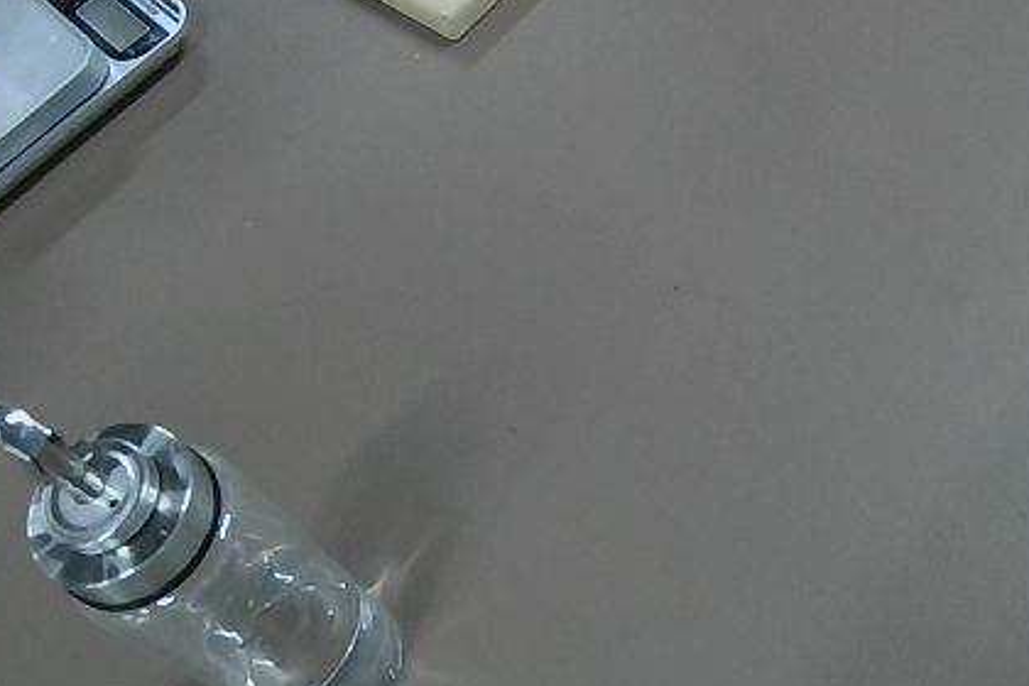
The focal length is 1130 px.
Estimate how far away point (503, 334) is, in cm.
50.6
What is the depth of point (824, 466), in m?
0.441
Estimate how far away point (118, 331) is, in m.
0.562
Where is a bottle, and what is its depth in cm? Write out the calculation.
Position in the image: (170, 550)
Edge pixels: (138, 637), (234, 472)
Size in pixels = sqrt((234 - 138)**2 + (637 - 472)**2) = 191 px
Real size ~ 5.5 cm
Distance from the camera = focal length * real size / size in pixels = 1130 * 5.5 / 191 = 32.5 cm
